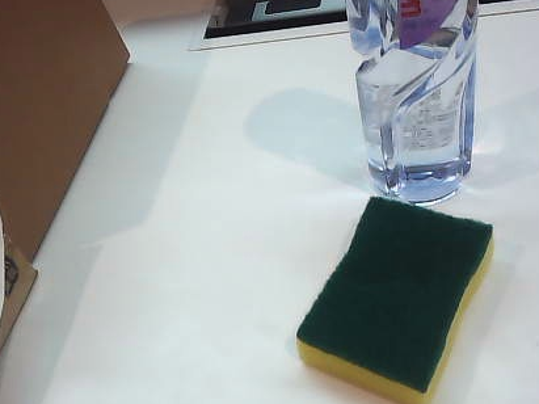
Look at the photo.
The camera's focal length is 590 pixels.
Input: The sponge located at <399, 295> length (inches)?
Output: 4.1 in
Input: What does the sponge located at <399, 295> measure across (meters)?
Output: 0.067 m
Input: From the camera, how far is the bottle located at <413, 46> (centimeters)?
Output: 28.2 cm
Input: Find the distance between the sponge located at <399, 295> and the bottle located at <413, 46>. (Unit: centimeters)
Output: 12.4 cm
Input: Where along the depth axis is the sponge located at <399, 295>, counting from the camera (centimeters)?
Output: 31.0 cm
